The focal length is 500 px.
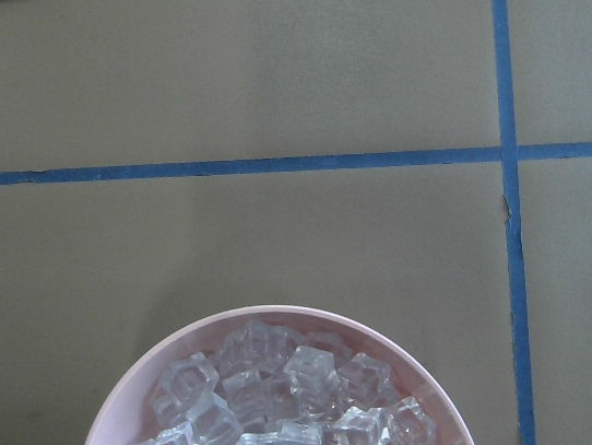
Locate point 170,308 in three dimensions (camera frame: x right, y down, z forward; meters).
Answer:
(-0.089, 0.061, 0.357)

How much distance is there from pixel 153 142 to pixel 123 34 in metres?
0.088

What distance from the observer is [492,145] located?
0.350 m

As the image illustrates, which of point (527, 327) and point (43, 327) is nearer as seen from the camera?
point (527, 327)

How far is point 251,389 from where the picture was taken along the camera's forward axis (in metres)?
0.291

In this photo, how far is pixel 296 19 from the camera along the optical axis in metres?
0.373

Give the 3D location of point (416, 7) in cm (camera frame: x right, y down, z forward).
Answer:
(8.6, -15.4, 36.6)

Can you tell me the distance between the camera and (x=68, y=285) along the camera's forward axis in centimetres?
36.6

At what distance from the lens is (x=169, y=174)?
36.8cm

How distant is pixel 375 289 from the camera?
1.134 feet

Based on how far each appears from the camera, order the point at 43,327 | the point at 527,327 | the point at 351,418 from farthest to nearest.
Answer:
the point at 43,327 > the point at 527,327 > the point at 351,418

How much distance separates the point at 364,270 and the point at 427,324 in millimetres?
55

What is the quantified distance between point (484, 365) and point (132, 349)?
24.2 centimetres

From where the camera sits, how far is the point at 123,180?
1.217 ft

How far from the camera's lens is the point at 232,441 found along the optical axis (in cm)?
28.3

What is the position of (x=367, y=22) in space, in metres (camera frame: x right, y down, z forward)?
(0.051, -0.144, 0.368)

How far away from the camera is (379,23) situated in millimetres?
367

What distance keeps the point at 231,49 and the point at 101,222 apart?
0.159 m

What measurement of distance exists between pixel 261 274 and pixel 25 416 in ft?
0.652

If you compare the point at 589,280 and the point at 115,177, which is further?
the point at 115,177

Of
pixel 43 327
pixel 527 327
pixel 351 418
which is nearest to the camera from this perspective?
pixel 351 418

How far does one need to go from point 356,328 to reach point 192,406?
111 mm

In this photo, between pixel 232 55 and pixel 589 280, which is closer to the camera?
pixel 589 280
